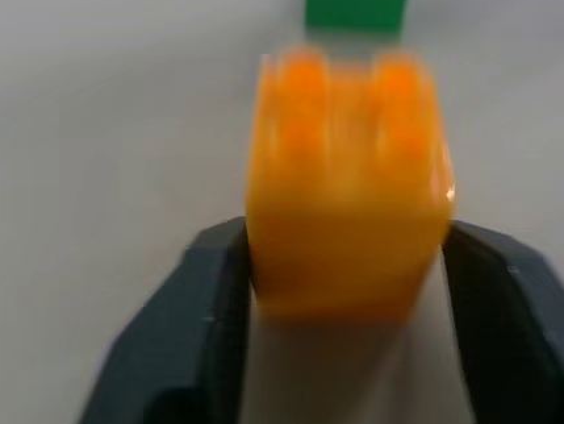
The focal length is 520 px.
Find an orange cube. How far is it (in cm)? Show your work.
Position in the image: (351, 181)
Edge pixels: (249, 182), (454, 188)
Span in the image = sqrt((454 - 249)**2 + (188 - 182)**2) = 205 px
True span ~ 3.3 cm
Distance from the camera = focal length * true span / span in the image = 520 * 3.3 / 205 = 8.4 cm
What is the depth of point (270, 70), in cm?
9.8
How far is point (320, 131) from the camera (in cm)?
8.5
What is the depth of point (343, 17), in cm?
16.9
